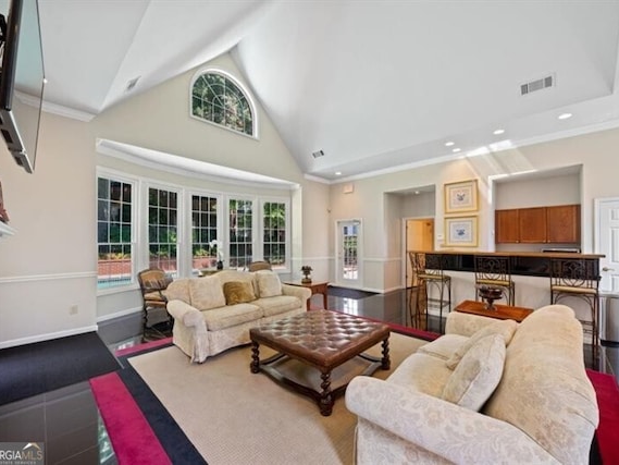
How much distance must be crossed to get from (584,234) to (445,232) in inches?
90.7

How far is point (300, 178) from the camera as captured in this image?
7699 mm

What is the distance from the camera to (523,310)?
10.1 ft

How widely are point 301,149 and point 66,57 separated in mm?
4655

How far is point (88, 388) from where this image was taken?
267cm

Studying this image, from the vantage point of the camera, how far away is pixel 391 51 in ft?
14.3

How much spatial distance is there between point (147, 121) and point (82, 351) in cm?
358

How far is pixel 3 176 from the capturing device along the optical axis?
3.68 m

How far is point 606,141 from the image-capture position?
4.29m

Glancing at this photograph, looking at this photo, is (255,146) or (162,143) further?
(255,146)

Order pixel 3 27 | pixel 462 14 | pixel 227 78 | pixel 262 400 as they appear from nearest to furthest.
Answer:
pixel 3 27, pixel 262 400, pixel 462 14, pixel 227 78

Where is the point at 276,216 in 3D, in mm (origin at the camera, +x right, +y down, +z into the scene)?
(-879, -455, 7850)

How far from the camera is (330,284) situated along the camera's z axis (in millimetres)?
8330

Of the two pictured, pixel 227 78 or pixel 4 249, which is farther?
pixel 227 78

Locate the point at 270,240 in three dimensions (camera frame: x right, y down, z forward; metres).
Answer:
(-1.04, 0.20, 7.72)

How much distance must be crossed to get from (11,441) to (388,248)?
692 cm

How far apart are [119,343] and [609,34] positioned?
6.95m

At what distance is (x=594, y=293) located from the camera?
333cm

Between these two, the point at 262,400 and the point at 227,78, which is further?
the point at 227,78

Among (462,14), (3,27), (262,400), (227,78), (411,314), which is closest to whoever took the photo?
(3,27)

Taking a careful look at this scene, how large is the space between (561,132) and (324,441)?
19.7ft

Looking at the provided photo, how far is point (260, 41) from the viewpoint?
18.0 ft

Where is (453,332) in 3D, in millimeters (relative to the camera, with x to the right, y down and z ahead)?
(1359, 942, 2576)
